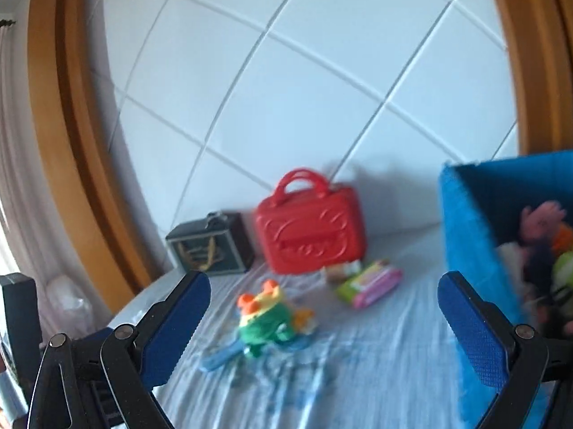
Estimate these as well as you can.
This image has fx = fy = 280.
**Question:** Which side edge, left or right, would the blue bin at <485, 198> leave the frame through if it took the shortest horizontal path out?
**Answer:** Right.

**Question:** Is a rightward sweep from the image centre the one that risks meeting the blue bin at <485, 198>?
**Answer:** Yes.

